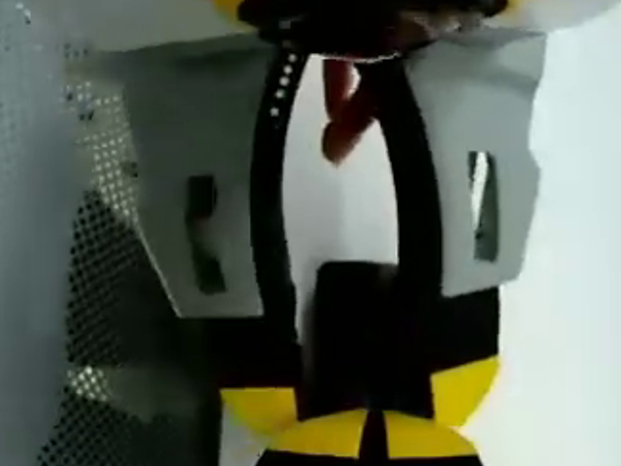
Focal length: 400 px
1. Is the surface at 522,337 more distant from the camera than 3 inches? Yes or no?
Yes
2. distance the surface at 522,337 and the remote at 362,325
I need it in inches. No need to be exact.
About 3 inches
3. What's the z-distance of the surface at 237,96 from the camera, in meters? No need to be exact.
About 0.07 meters
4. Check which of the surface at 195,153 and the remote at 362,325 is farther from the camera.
The remote at 362,325
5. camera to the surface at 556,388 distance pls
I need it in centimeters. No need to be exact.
About 13 centimeters
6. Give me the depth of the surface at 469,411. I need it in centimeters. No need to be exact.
About 10 centimeters
